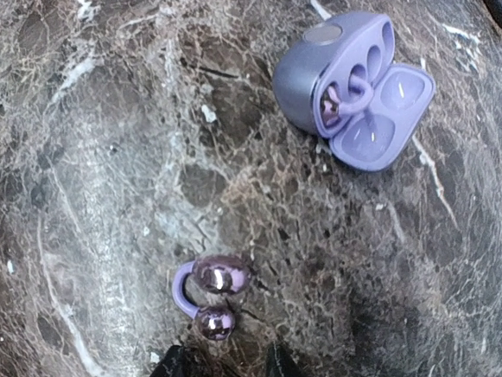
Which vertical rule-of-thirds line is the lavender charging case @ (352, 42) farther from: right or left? left
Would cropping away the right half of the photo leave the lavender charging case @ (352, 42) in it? no
